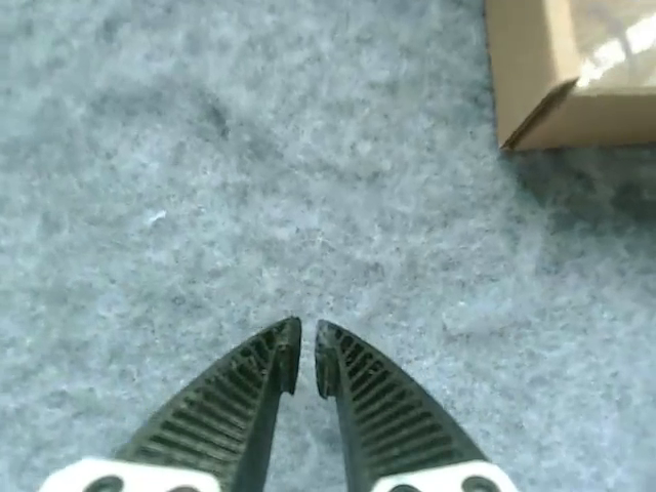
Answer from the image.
Tell me the distance from the camera to the surface at 568,353. Report lengths in cm. Leave out the unit.

13.5

Give the depth of the surface at 569,202 relative to the camera. Report lengths in cm. Leave out the unit.

14.2

distance from camera to the surface at 431,116? Report lengths in cm. Leave out the unit.

14.7

What's the depth of the surface at 566,205 in this frame? Report lengths in cm. Leave out the unit.

14.2

Find the distance between the surface at 162,259 and the camera. Report lengths in cm. Leave out the unit.

14.3

How much distance lies between the surface at 41,191 and the surface at 162,259, point to point? Report lengths in cm. Leave out the unit.

4.6

What's the camera's distance to the surface at 41,191? Report lengths in cm. Leave out the unit.

14.7

Depth of the surface at 331,161 from the viewer? Report lengths in cm. Leave out the unit.

14.5

